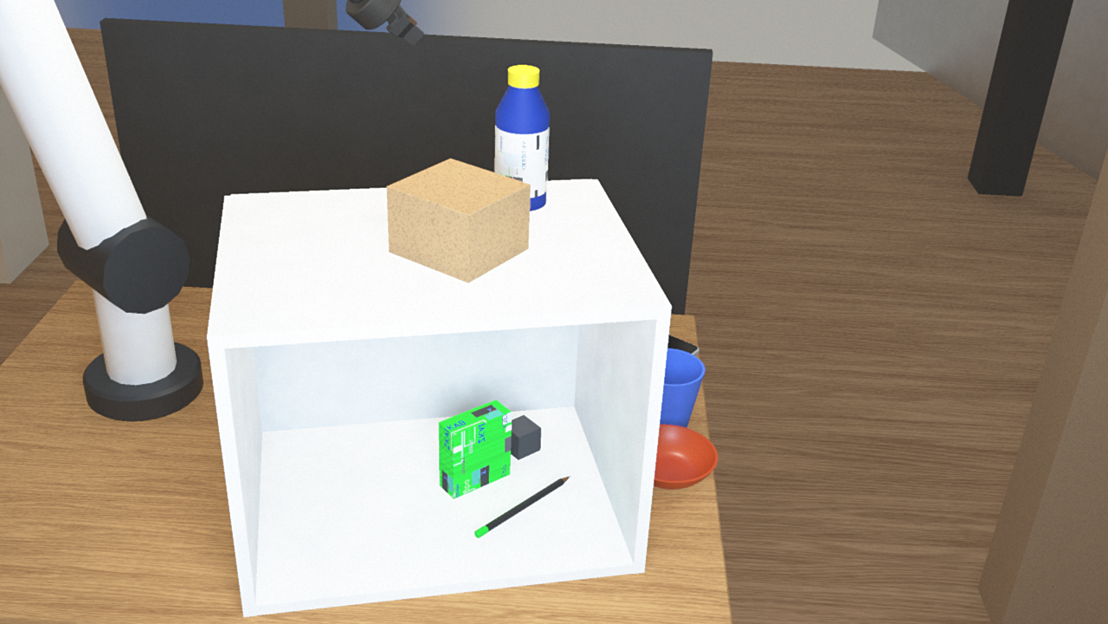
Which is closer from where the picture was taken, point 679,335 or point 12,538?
point 12,538

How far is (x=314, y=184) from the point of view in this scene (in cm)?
177.3

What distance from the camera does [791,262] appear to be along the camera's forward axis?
3.764m

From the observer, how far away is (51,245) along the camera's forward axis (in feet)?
12.017

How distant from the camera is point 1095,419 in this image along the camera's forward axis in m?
2.034

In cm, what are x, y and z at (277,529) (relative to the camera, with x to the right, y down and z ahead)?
(-28.0, 21.9, 114.7)

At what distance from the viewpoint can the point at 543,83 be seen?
1.676 meters

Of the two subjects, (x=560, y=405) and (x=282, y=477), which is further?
(x=560, y=405)

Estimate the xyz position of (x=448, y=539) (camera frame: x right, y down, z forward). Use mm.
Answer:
(-106, 229, 1143)

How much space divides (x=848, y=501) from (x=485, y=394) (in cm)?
159.7

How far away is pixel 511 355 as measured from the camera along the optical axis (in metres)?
1.305

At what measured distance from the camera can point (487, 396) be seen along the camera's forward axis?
4.351ft

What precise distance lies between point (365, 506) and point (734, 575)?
1435 mm

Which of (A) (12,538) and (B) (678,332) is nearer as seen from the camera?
(A) (12,538)

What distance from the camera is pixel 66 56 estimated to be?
1116mm

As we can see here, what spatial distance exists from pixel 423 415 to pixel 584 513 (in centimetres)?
24.5

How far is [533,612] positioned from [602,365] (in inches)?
10.54
